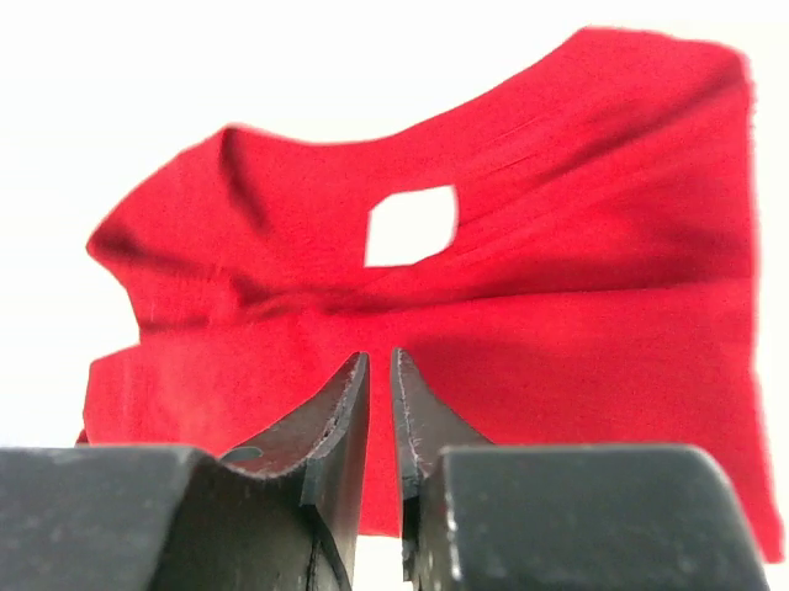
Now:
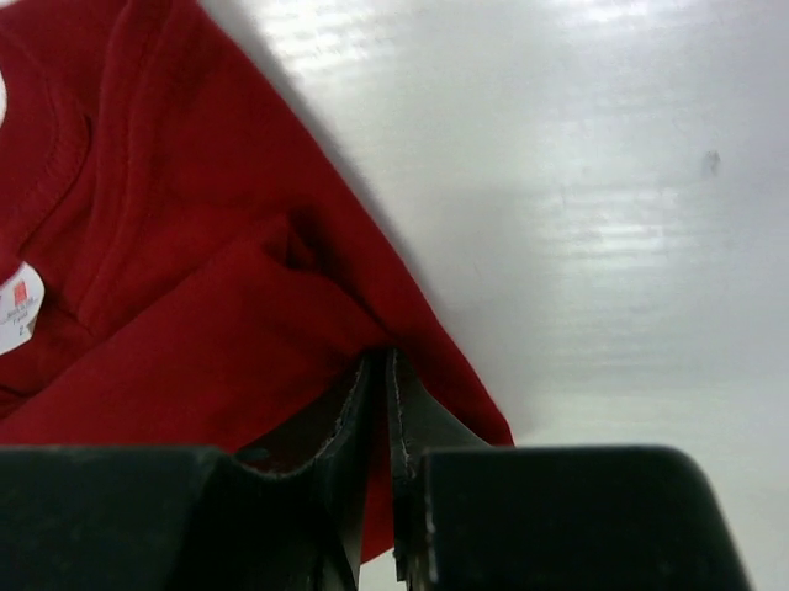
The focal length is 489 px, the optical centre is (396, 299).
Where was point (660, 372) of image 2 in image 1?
out of view
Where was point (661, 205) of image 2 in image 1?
out of view
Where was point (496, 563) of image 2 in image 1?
on the gripper
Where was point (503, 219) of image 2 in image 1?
out of view
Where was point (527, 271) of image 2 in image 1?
out of view
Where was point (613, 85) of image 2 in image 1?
out of view
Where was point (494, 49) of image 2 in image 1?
out of view
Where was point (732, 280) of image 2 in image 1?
out of view
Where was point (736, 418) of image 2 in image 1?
out of view
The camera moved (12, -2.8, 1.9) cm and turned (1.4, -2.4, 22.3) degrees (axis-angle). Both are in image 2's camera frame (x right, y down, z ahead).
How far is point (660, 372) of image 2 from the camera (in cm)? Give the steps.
Same point in image 1: out of view, so can't triangulate
Depth by eye ≈ 14.1 cm
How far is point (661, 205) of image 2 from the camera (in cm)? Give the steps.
Same point in image 1: out of view, so can't triangulate
Depth by eye ≈ 12.1 cm
